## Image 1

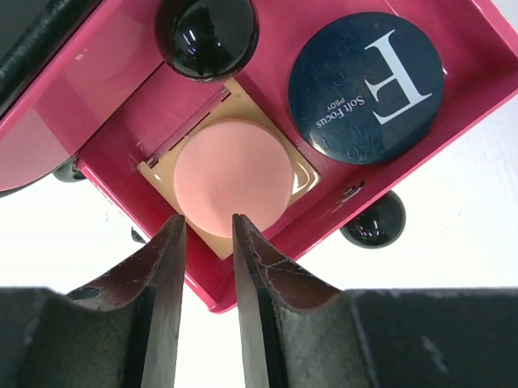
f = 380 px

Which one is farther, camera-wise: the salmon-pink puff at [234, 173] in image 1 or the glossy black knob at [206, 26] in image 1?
the salmon-pink puff

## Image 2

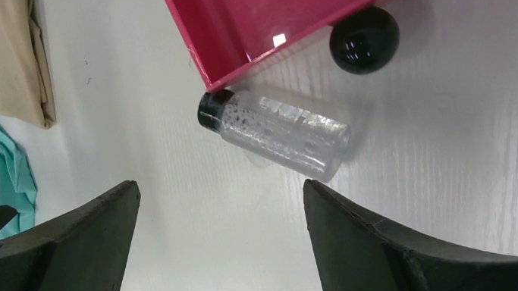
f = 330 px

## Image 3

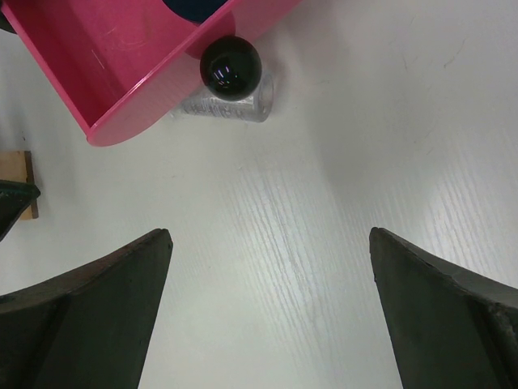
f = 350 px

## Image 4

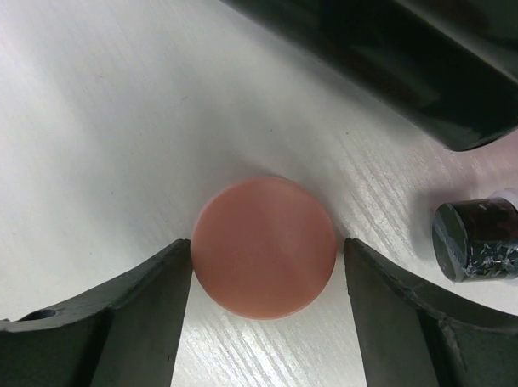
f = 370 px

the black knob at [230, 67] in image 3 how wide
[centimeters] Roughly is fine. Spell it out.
three centimetres

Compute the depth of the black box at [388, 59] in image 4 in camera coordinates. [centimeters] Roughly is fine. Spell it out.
ten centimetres

